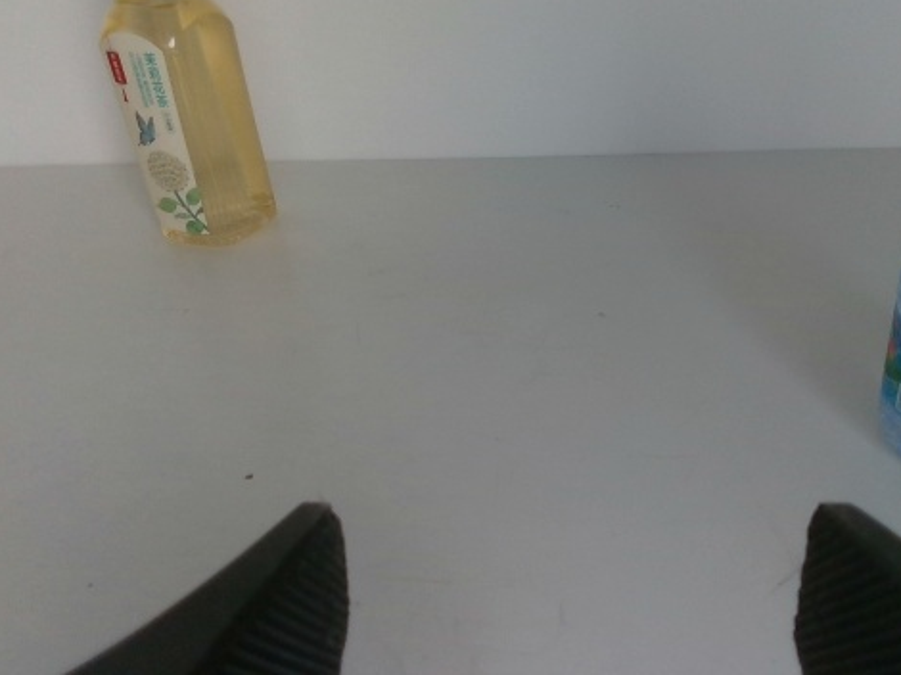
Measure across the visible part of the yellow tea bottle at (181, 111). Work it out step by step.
Actual span ≈ 7.1 cm
Edges: (126, 126), (249, 95)
Span in pixels = √((249 - 126)² + (126 - 95)²) = 127 px
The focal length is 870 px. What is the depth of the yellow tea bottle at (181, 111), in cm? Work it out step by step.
Depth = focal length · actual span / span in pixels = 870 · 7.1 / 127 = 48.6 cm
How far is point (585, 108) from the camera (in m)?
0.605
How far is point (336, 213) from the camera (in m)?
0.566
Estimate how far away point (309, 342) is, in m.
0.441
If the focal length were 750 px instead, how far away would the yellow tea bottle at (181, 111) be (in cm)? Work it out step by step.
Depth = focal length · actual span / span in pixels = 750 · 7.1 / 127 = 41.9 cm
